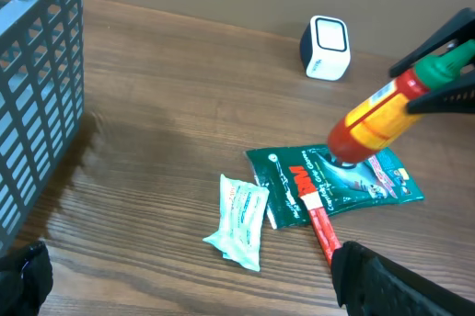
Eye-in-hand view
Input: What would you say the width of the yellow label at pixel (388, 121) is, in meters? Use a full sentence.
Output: The width of the yellow label at pixel (388, 121) is 0.060 meters.
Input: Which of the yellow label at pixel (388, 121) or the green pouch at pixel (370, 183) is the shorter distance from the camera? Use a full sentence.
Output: In the depth comparison of the yellow label at pixel (388, 121) and the green pouch at pixel (370, 183), the closer one is the yellow label.
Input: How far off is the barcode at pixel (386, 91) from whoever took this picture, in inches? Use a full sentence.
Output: From the viewpoint of this photo, the barcode at pixel (386, 91) is 12.7 inches away.
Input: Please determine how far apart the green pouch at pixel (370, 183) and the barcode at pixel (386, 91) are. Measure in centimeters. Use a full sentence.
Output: The real-world distance between the green pouch at pixel (370, 183) and the barcode at pixel (386, 91) is approximately 23.4 centimeters.
